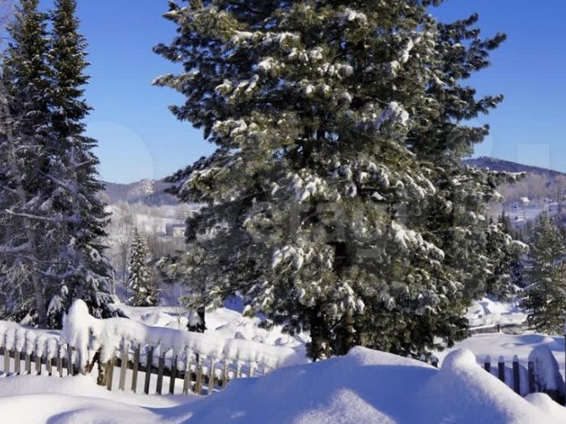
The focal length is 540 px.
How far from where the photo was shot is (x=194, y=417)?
4483mm

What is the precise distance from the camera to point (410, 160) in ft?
31.7

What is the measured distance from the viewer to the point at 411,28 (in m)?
9.88

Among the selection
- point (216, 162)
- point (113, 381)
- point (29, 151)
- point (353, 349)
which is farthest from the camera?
point (29, 151)

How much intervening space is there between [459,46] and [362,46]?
8.67 feet

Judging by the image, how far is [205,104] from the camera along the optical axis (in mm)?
10767

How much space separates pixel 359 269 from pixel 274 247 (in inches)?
62.9

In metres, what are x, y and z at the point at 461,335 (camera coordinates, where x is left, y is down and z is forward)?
(-3.82, 2.64, 11.40)

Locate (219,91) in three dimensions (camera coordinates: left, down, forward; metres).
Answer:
(1.07, -2.04, 9.21)

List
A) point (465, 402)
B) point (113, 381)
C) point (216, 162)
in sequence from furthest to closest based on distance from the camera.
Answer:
point (216, 162) > point (113, 381) > point (465, 402)

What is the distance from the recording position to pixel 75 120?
20918 mm

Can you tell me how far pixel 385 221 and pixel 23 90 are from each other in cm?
1584

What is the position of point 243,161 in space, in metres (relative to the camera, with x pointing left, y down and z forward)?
(0.65, -0.87, 9.27)

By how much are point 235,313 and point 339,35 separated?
2413 cm

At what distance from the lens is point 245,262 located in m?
10.5

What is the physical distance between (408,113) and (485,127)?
189cm

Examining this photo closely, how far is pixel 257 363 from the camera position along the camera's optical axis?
774 centimetres

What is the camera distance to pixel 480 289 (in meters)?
11.5

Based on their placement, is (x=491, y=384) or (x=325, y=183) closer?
(x=491, y=384)

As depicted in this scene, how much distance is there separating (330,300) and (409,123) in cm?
340

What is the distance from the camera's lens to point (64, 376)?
27.1ft

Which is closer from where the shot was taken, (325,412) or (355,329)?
(325,412)

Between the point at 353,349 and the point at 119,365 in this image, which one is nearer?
the point at 353,349
